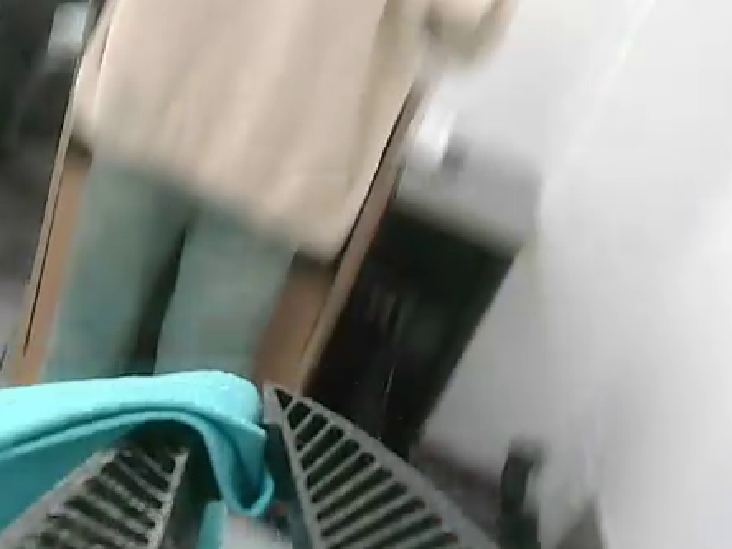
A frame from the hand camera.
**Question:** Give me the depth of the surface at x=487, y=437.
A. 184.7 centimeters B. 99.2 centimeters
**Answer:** A

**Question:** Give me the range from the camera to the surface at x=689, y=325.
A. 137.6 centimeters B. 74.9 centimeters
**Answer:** A

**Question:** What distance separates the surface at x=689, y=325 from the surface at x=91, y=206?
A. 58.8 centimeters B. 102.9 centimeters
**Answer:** B

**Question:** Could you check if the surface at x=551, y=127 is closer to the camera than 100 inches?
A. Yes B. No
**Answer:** A

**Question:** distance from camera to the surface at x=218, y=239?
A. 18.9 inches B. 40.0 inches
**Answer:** B

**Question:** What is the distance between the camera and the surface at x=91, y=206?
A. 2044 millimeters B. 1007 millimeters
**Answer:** B

